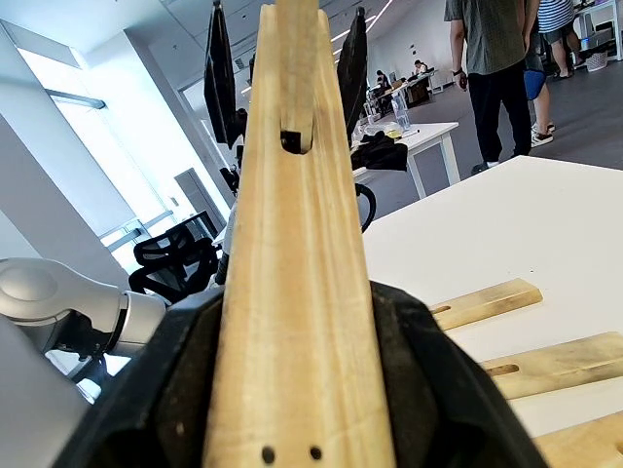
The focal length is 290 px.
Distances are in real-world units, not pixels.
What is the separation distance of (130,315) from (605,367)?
0.462 metres

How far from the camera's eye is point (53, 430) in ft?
0.717

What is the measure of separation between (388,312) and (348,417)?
2.5cm

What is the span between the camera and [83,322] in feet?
0.939

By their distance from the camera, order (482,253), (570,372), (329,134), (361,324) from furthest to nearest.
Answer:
(482,253) → (570,372) → (329,134) → (361,324)

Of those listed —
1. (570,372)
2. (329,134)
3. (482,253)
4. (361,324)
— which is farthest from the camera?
(482,253)

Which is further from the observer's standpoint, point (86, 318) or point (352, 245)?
point (86, 318)

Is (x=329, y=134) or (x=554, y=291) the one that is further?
(x=554, y=291)

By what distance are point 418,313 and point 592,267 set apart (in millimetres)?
443

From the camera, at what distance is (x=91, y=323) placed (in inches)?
11.48

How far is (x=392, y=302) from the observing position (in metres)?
0.073

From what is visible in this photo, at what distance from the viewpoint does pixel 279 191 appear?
8.9cm

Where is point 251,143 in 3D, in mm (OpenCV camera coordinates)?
(-18, -38, 97)

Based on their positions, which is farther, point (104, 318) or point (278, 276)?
point (104, 318)

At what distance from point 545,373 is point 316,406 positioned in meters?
0.314

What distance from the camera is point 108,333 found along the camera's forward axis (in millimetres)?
304

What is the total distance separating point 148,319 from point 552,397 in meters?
0.406

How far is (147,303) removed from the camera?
1.129ft

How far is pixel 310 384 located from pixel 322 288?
0.93 inches

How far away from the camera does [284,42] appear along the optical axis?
82 millimetres

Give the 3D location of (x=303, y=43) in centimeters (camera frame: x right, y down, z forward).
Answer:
(-0.1, -5.9, 8.1)

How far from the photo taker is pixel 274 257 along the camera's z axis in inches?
3.18

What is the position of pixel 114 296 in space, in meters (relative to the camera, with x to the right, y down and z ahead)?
(-0.205, 0.039, 0.318)
